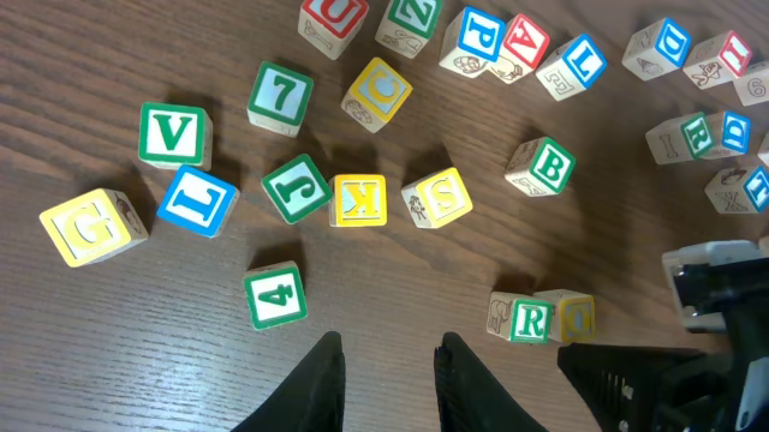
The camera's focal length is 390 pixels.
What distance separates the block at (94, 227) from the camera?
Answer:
approx. 190 millimetres
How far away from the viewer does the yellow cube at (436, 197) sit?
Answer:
approx. 241 millimetres
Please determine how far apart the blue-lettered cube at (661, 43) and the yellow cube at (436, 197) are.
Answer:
approx. 222 millimetres
